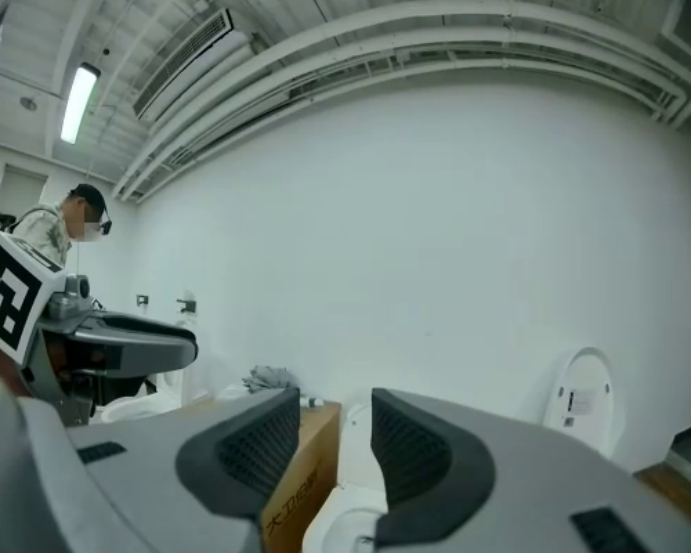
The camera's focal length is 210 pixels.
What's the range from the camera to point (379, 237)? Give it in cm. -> 101.4 cm
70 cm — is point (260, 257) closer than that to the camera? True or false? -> false
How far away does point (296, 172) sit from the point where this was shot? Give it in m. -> 1.271 m
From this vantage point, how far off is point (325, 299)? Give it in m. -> 1.065 m
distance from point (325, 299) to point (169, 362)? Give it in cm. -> 94.4 cm
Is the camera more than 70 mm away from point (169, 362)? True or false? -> true
